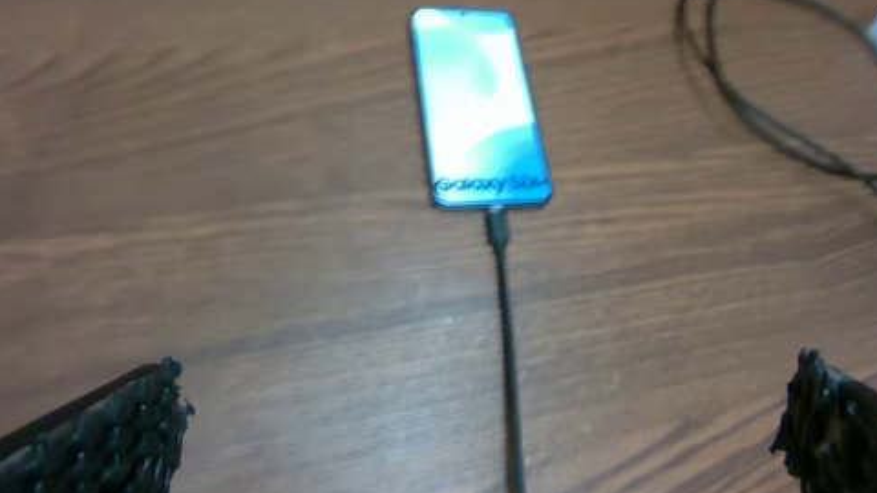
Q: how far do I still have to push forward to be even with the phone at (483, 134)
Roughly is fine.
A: 0.29 m
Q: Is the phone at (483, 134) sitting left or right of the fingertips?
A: right
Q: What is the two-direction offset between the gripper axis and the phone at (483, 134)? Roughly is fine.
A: right by 0.01 m / down by 0.06 m
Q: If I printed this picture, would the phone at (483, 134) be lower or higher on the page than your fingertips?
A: higher
